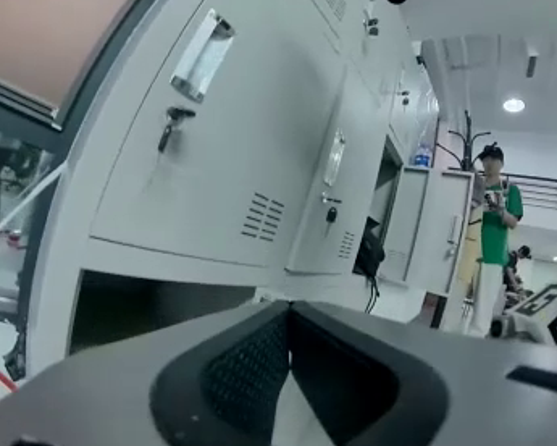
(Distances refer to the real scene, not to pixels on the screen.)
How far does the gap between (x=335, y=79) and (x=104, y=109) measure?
387mm

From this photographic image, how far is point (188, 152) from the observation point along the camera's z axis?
0.782 feet

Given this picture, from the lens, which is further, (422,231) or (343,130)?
(422,231)

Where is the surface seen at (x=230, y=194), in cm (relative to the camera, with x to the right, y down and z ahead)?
(-5.9, -3.4, 29.1)

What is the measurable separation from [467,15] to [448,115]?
536.1 cm

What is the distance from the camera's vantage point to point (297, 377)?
0.351ft

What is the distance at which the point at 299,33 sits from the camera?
12.05 inches

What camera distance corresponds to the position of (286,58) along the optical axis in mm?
301

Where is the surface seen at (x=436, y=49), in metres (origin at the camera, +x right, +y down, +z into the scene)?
(2.982, -3.126, 3.317)

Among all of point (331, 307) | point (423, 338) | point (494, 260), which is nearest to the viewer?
point (423, 338)

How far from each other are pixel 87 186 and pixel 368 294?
788 mm

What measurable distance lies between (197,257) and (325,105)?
325mm

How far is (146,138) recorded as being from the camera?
0.664 ft

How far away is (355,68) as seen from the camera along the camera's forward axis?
0.45 meters

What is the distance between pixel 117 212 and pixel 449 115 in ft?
23.76

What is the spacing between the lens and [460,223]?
2.268 ft

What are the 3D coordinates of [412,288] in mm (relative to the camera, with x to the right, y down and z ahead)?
(477, 246, 811)

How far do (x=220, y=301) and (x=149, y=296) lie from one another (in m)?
0.30

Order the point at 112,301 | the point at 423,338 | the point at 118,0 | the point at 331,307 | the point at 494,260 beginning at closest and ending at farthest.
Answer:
1. the point at 423,338
2. the point at 331,307
3. the point at 112,301
4. the point at 118,0
5. the point at 494,260

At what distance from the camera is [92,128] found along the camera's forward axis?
0.547 ft

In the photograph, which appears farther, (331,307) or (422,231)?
(422,231)

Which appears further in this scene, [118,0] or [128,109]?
[118,0]

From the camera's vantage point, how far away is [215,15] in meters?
0.21
